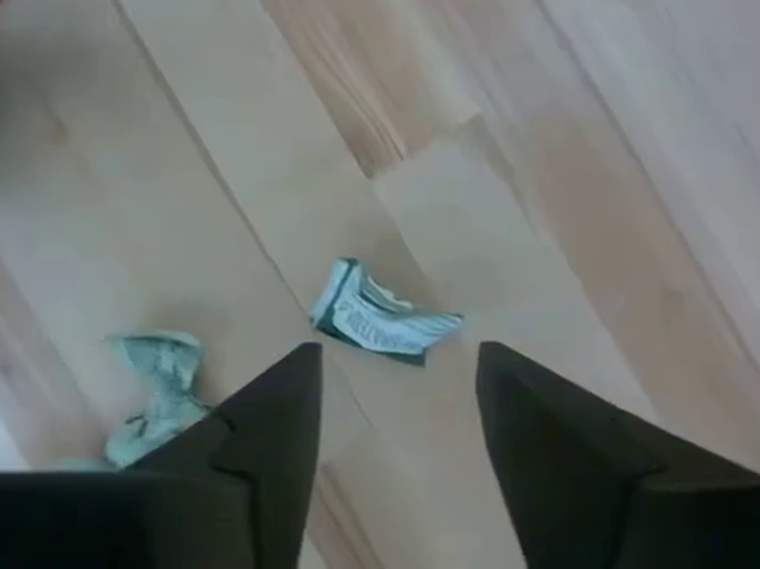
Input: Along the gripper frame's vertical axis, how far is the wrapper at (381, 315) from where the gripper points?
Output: Down: 0.9 in.
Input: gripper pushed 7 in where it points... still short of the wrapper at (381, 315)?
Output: No.
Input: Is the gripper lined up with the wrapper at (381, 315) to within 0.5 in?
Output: No.
